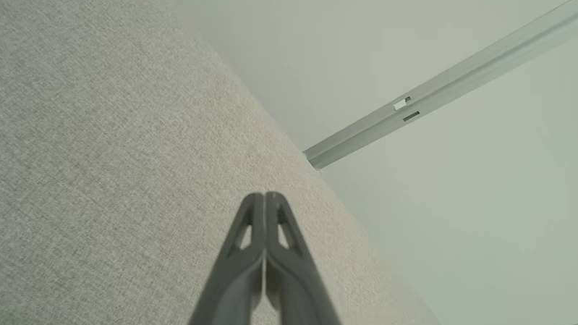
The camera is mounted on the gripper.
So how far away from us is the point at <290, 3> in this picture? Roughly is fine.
67 centimetres.

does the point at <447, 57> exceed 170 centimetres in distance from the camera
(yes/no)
No.

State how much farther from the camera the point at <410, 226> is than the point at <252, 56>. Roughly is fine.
26 centimetres.

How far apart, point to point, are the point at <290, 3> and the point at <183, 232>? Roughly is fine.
57 centimetres.

